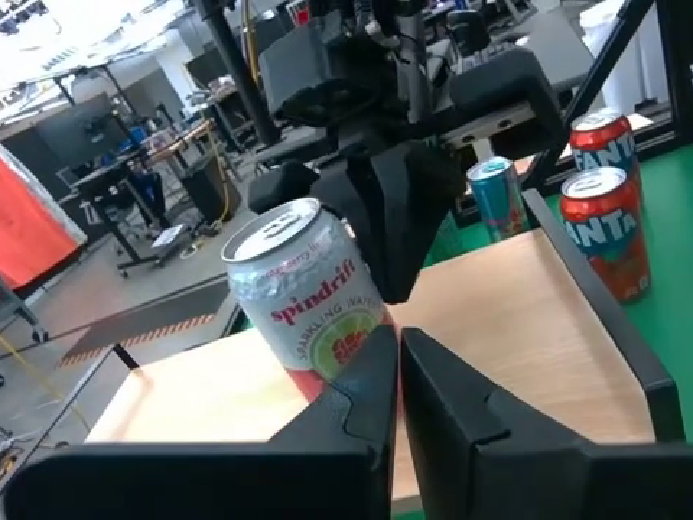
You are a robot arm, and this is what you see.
Tell me how much more distant the spot at pixel [234, 120] is than the spot at pixel [22, 331]. Use feet.
About 4.3 feet.

closest to cam between the spot at pixel [386, 198] and the spot at pixel [156, 351]?
The spot at pixel [386, 198].

Please report the distance between the lens and the spot at pixel [16, 288]. Use feet.
About 15.4 feet.

Q: distance between the spot at pixel [234, 120] and the spot at pixel [156, 351]? Use feet.
About 10.8 feet.

Where along the depth axis is the spot at pixel [638, 416], counting from the camera? Use feet.
About 0.6 feet.

distance camera the spot at pixel [137, 71]
Use feet.
About 16.4 feet.

Between the spot at pixel [638, 416] and the spot at pixel [22, 331], what's the distance? Use feet.
About 15.9 feet.

